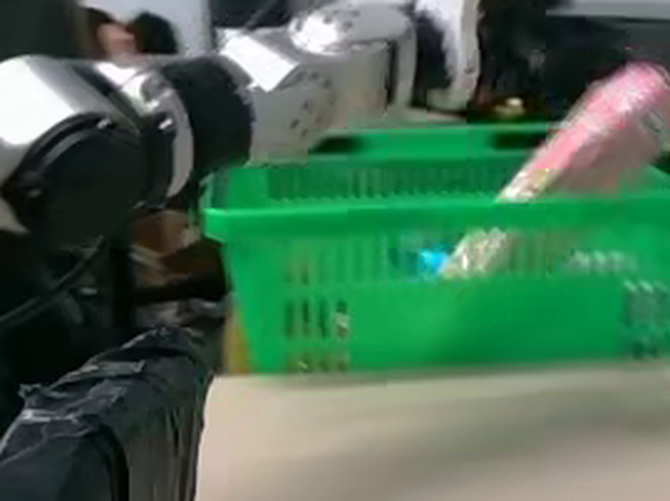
Length of the straight line joining the spot at (380, 281) and the spot at (65, 420)?
(A) 0.801 m
(B) 0.388 m
(C) 0.270 m
(D) 0.558 m
-> D
Length of the straight line joining the spot at (65, 462) and the spot at (450, 23)?
(A) 0.492 m
(B) 0.947 m
-> A
Length of the straight line joining the spot at (331, 45) and the spot at (222, 83)?
(A) 0.042 m
(B) 0.072 m
-> B
How much farther off is the spot at (311, 264) than the spot at (65, 420)?
(A) 0.125 m
(B) 0.528 m
(C) 1.086 m
(D) 0.257 m
-> B
What's the depth to the spot at (450, 23)?
(A) 0.534 m
(B) 0.816 m
-> A
Compare the depth of the spot at (65, 462) and the spot at (222, 83); which is closer to the camera?
(A) the spot at (222, 83)
(B) the spot at (65, 462)
-> B
Compared with the spot at (380, 281), is the spot at (331, 45) closer to the camera?
(A) Yes
(B) No
-> A
